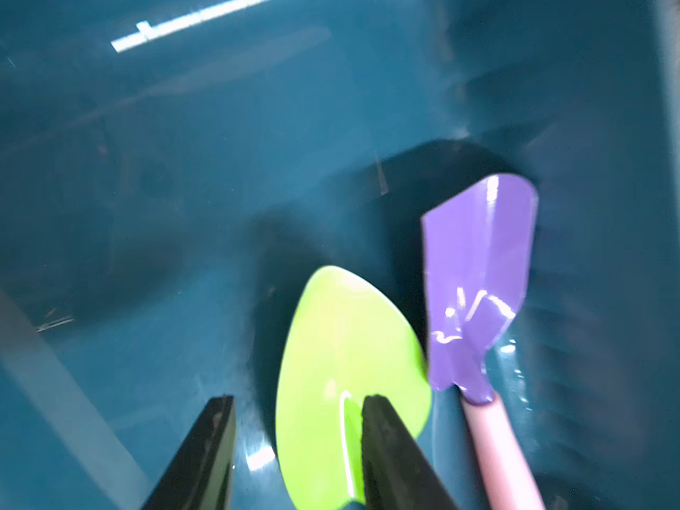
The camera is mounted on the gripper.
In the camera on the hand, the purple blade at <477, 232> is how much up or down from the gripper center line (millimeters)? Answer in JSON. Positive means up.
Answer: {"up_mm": 13}
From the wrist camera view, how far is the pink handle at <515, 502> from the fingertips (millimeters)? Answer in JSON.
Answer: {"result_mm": 153}
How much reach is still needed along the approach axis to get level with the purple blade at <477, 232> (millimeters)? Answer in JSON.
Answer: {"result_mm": 67}
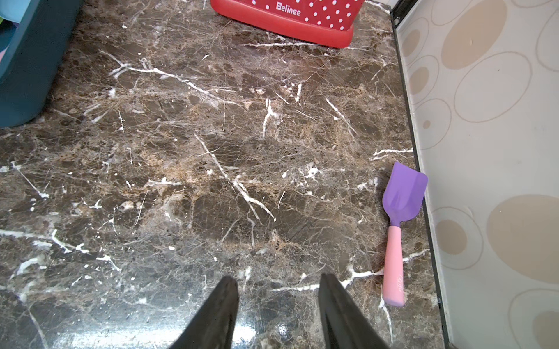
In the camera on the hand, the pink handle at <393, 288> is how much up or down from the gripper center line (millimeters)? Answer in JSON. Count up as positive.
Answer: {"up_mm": -161}
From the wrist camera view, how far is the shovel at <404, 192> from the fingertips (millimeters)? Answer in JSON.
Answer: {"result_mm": 305}
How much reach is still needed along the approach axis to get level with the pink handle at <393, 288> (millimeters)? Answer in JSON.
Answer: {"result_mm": 110}
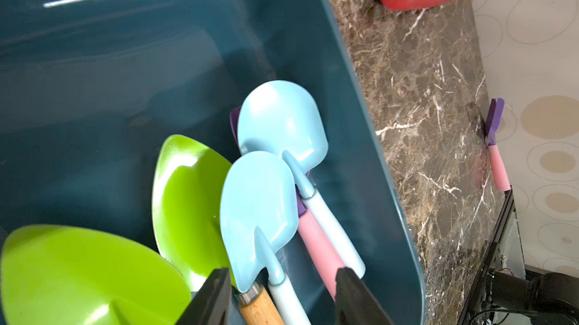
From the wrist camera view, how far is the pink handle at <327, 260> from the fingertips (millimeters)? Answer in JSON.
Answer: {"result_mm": 124}
